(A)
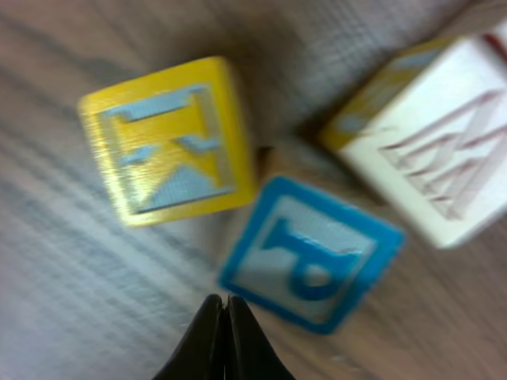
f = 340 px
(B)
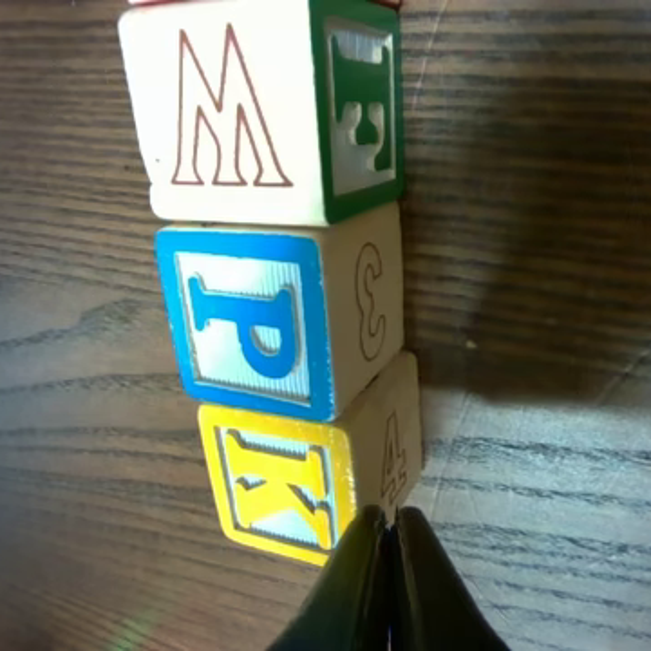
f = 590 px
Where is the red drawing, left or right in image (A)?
right
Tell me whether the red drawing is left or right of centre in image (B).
left
